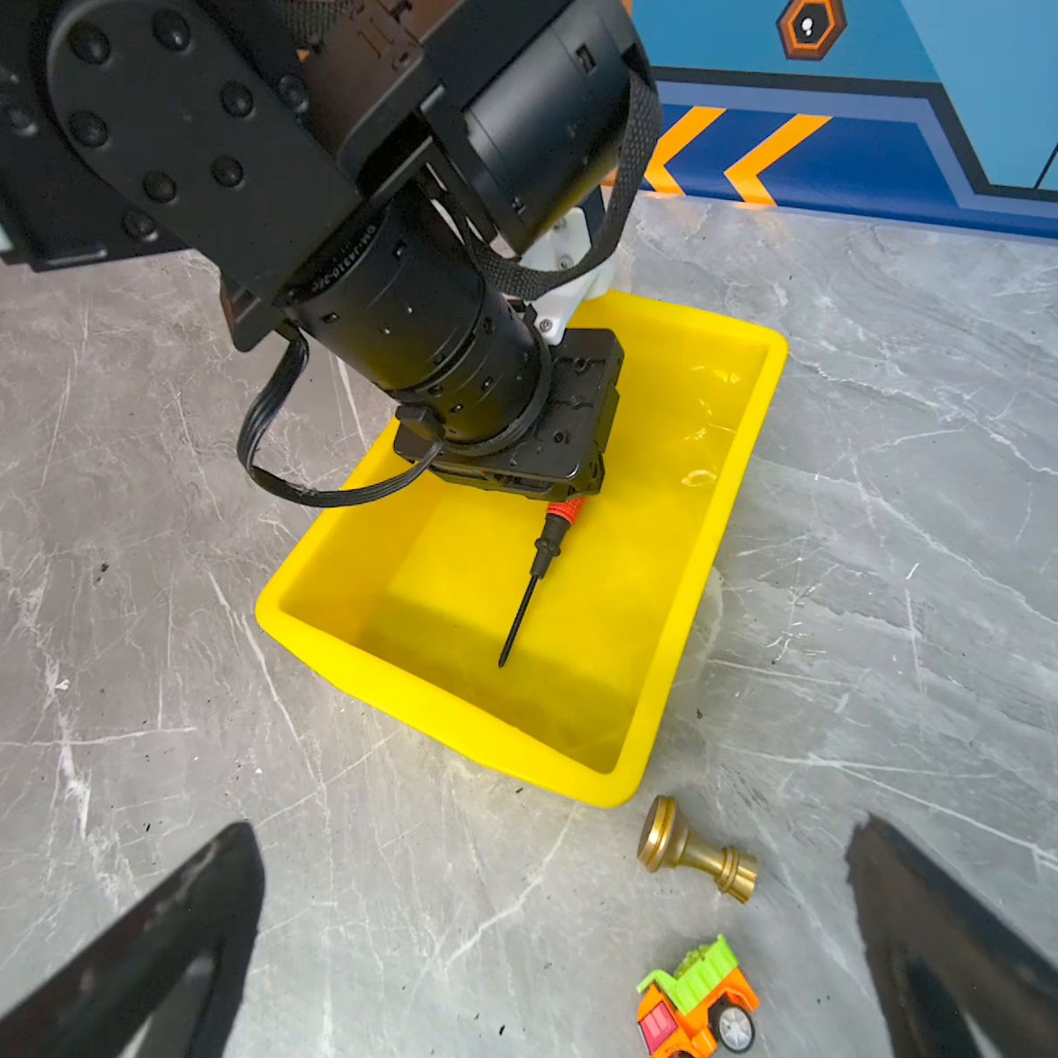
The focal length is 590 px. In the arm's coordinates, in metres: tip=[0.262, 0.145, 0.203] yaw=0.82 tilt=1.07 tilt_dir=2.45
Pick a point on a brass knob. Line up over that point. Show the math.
Brass knob: at (672, 846)
Going straight down, the gripper lands at: (602, 908)
Error right in the image ≈ 0.030 m
Error up in the image ≈ 0.017 m
Image right, in the arm's axes = (cos(yaw), sin(yaw)) = (cos(0.82), sin(0.82)) = (0.682, 0.731)
Image up, in the arm's axes = (-sin(yaw), cos(yaw)) = (-0.731, 0.682)
Move = error right * image right + error up * image up = 0.030 * (0.682, 0.731) + 0.017 * (-0.731, 0.682) = (0.008, 0.034) m
Target = tip + move = (0.262, 0.145) + (0.008, 0.034) = (0.270, 0.179) m
Distance to move = sqrt(0.008^2 + 0.034^2) = 0.035 m
Lined up before the move (within 0.02 m)? 0.035 >= 0.02, so no
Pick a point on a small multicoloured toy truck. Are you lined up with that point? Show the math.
Small multicoloured toy truck: at (701, 1004)
Going straight down, the gripper lands at: (602, 908)
Error right in the image ≈ 0.035 m
Error up in the image ≈ -0.029 m
Image right, in the arm's axes = (cos(yaw), sin(yaw)) = (cos(0.82), sin(0.82)) = (0.682, 0.731)
Image up, in the arm's axes = (-sin(yaw), cos(yaw)) = (-0.731, 0.682)
Move = error right * image right + error up * image up = 0.035 * (0.682, 0.731) + (-0.029) * (-0.731, 0.682) = (0.045, 0.006) m
Target = tip + move = (0.262, 0.145) + (0.045, 0.006) = (0.307, 0.151) m
Distance to move = sqrt(0.045^2 + 0.006^2) = 0.045 m
Lined up (within 0.02 m)? 0.045 >= 0.02, so no
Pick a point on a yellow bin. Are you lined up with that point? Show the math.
Yellow bin: at (390, 600)
Going straight down, the gripper lands at: (602, 908)
Error right in the image ≈ -0.112 m
Error up in the image ≈ 0.140 m
Image right, in the arm's axes = (cos(yaw), sin(yaw)) = (cos(0.82), sin(0.82)) = (0.682, 0.731)
Image up, in the arm's axes = (-sin(yaw), cos(yaw)) = (-0.731, 0.682)
Move = error right * image right + error up * image up = -0.112 * (0.682, 0.731) + 0.140 * (-0.731, 0.682) = (-0.179, 0.014) m
Target = tip + move = (0.262, 0.145) + (-0.179, 0.014) = (0.083, 0.159) m
Distance to move = sqrt((-0.179)^2 + 0.014^2) = 0.180 m
Lined up (within 0.02 m)? 0.180 >= 0.02, so no
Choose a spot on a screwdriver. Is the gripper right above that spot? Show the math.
Screwdriver: at (554, 541)
Going straight down, the gripper lands at: (602, 908)
Error right in the image ≈ -0.017 m
Error up in the image ≈ 0.163 m
Image right, in the arm's axes = (cos(yaw), sin(yaw)) = (cos(0.82), sin(0.82)) = (0.682, 0.731)
Image up, in the arm's axes = (-sin(yaw), cos(yaw)) = (-0.731, 0.682)
Move = error right * image right + error up * image up = -0.017 * (0.682, 0.731) + 0.163 * (-0.731, 0.682) = (-0.131, 0.099) m
Target = tip + move = (0.262, 0.145) + (-0.131, 0.099) = (0.131, 0.244) m
Distance to move = sqrt((-0.131)^2 + 0.099^2) = 0.164 m
Lined up (within 0.02 m)? 0.164 >= 0.02, so no
